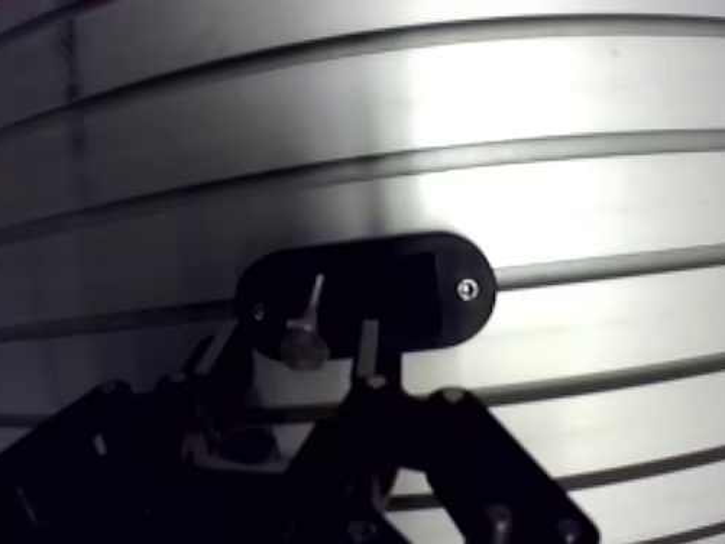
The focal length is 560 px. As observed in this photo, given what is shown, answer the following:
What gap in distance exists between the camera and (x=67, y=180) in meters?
0.229

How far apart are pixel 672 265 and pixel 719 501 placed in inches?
5.16

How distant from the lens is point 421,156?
0.216 metres

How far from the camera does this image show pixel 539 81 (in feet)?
0.653

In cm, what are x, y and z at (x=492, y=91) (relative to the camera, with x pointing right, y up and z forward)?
(4.9, 7.0, 20.2)

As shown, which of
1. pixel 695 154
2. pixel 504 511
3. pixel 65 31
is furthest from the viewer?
pixel 65 31

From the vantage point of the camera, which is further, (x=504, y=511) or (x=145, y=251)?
(x=145, y=251)

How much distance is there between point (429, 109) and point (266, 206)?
7.5 centimetres

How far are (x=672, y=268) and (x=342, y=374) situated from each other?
0.149 m

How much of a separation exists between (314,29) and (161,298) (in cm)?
13.1

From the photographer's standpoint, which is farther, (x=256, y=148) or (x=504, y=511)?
(x=256, y=148)

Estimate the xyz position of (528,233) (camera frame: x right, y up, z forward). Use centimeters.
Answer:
(6.5, 1.5, 21.1)

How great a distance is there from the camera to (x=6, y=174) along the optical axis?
0.233 m

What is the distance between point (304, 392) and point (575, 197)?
139mm

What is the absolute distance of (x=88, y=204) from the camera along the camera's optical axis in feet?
0.755

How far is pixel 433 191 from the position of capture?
0.697 ft

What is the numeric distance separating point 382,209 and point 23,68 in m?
0.191

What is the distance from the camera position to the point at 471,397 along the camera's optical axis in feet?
0.420

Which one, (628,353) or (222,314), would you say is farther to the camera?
(222,314)

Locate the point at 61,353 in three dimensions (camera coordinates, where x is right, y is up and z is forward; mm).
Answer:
(-152, -40, 247)

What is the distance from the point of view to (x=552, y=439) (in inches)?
8.89

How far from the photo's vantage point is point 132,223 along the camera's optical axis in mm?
229

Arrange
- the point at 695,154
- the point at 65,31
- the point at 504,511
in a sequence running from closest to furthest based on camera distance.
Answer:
the point at 504,511, the point at 695,154, the point at 65,31
